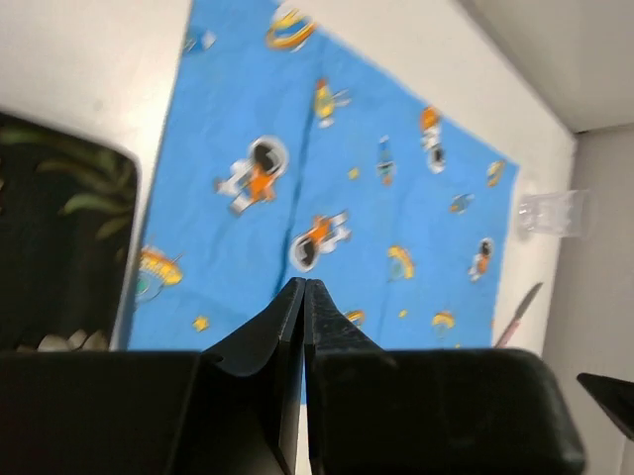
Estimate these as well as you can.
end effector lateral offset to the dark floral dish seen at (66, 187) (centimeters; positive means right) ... -15.0
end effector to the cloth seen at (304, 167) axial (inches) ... 8.0
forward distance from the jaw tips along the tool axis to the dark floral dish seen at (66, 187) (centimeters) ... 9.5
